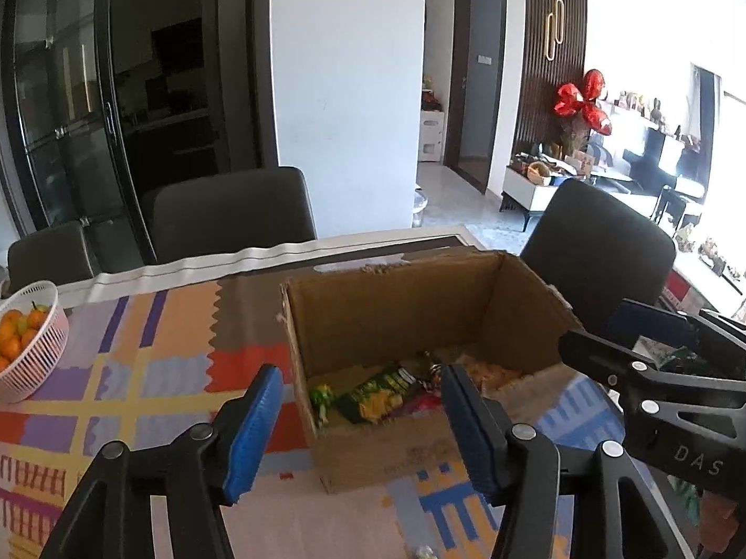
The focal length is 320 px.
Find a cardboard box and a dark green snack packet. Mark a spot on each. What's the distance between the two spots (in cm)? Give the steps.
Cardboard box: at (486, 303), depth: about 35.7 cm
Dark green snack packet: at (375, 398), depth: about 31.6 cm
Offset across the image: about 16.2 cm
Depth offset = 35.7 - 31.6 = 4.1 cm
Distance = sqrt(offset across the image^2 + depth offset^2) = sqrt(16.2^2 + 4.1^2) = 16.7 cm
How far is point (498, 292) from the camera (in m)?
0.339
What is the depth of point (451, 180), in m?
3.017
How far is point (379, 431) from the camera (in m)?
0.175
